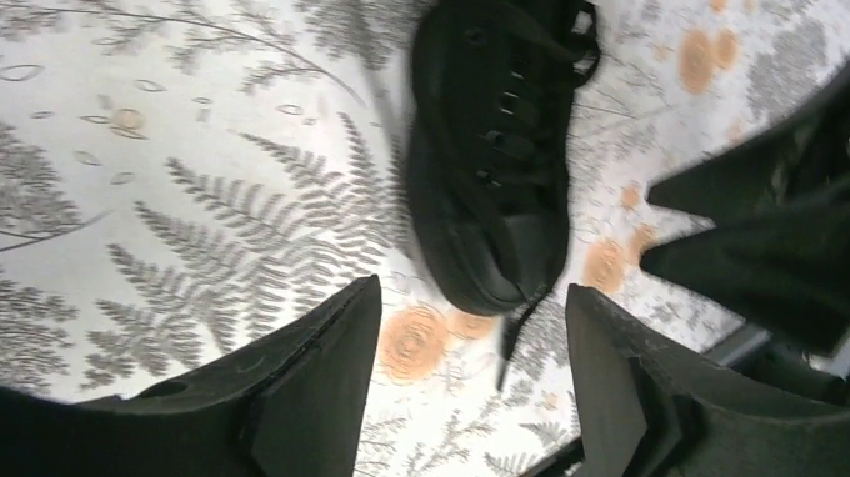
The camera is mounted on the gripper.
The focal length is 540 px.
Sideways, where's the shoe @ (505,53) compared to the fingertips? 0.011 m to the right
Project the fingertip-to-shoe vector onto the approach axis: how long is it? Approx. 0.128 m
